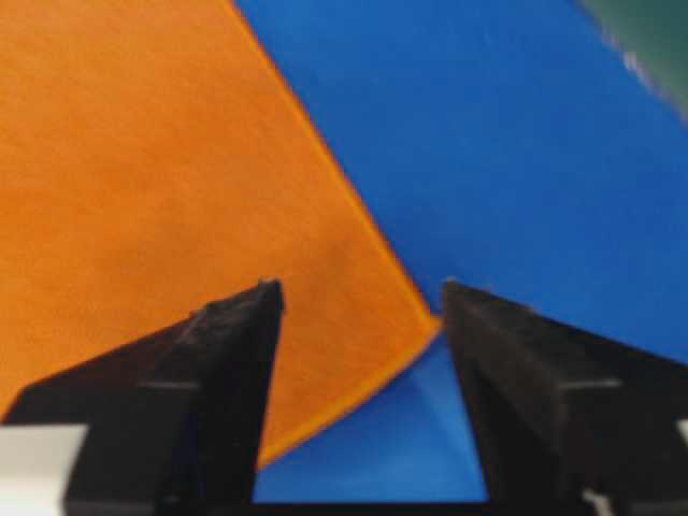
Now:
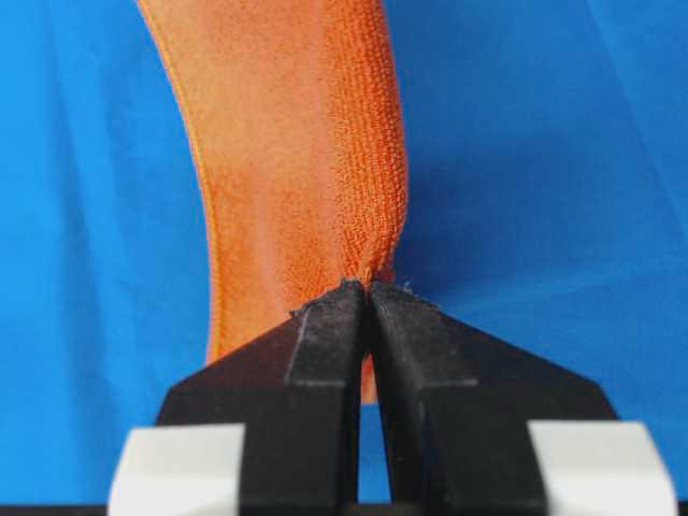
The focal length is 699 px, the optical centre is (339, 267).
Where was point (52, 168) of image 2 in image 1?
out of view
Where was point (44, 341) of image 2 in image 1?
out of view
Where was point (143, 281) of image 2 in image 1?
out of view
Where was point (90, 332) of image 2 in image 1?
out of view
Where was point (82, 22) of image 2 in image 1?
out of view
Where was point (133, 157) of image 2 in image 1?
out of view
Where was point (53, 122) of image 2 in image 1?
out of view
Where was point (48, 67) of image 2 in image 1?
out of view
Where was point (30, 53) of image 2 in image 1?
out of view
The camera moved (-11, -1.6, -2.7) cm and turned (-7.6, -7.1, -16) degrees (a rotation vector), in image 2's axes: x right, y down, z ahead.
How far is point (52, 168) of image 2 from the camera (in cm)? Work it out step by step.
Same point in image 1: out of view, so can't triangulate
Depth by eye ≈ 36.1 cm
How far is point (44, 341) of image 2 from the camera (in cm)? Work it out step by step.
Same point in image 1: out of view, so can't triangulate
Depth by eye ≈ 33.4 cm
